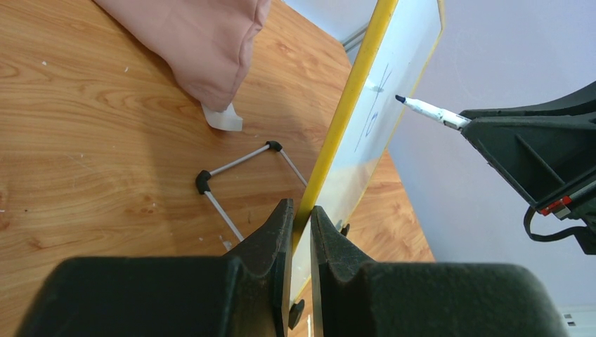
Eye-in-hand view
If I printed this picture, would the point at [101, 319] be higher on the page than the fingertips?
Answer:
No.
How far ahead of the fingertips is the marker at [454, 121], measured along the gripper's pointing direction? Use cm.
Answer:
Still 7.8 centimeters.
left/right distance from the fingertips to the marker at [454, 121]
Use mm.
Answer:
It's 102 millimeters right.
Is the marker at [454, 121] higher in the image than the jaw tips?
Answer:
Yes.
